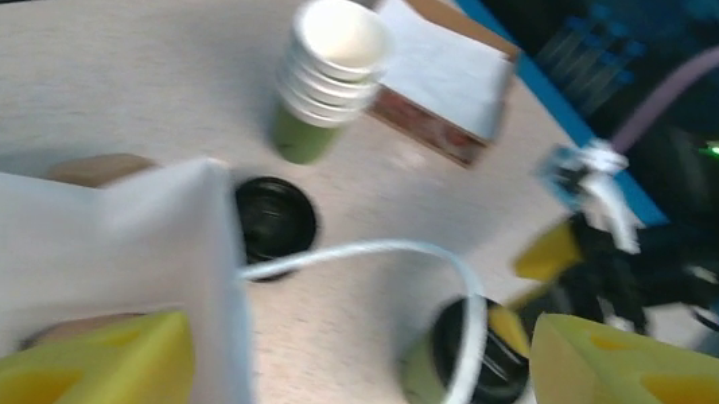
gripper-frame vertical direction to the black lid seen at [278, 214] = down
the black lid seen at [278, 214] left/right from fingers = left 0.079m
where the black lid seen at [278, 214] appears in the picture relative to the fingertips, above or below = above
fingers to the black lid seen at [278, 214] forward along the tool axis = 0.341m
